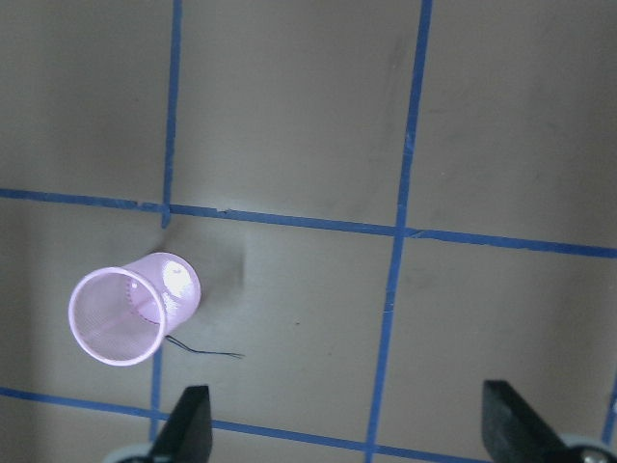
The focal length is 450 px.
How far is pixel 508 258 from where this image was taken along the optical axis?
44.5 centimetres

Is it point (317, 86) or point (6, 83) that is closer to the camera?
point (317, 86)

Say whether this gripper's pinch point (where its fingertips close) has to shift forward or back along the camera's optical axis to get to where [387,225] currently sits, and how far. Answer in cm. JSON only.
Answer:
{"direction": "forward", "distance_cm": 29.4}

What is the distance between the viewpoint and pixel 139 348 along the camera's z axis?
419 millimetres

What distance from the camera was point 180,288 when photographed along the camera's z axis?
442 millimetres

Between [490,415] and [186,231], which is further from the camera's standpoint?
[186,231]

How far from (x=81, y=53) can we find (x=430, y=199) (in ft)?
1.277

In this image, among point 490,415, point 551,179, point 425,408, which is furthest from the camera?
point 425,408

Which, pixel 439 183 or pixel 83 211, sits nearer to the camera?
pixel 439 183

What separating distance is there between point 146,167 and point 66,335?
0.218m

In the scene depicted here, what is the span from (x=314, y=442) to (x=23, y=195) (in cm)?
42.3

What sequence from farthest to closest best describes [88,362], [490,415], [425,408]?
[88,362], [425,408], [490,415]

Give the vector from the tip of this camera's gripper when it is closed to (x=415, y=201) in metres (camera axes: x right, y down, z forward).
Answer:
(0.093, -0.088, 0.288)

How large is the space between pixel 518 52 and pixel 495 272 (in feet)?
0.691

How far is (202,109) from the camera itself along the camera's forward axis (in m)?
0.459

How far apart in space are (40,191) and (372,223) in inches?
14.29

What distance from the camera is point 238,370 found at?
49.5cm

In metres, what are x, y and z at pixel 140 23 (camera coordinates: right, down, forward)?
(-0.173, -0.211, 0.454)

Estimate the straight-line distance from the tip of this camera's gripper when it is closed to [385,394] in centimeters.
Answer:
34.7

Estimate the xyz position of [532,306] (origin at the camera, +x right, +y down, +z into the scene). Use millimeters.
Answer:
(222, 75, 449)

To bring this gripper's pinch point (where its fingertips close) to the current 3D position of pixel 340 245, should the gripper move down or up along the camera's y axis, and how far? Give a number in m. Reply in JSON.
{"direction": "up", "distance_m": 0.043}

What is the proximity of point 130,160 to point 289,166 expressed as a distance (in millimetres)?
171

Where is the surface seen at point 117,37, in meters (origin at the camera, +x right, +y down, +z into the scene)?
(-0.198, -0.199, 0.458)

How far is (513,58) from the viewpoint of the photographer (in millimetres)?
419

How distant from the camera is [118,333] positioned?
17.28 inches

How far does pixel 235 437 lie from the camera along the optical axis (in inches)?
19.93

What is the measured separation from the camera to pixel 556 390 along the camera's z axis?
0.457m
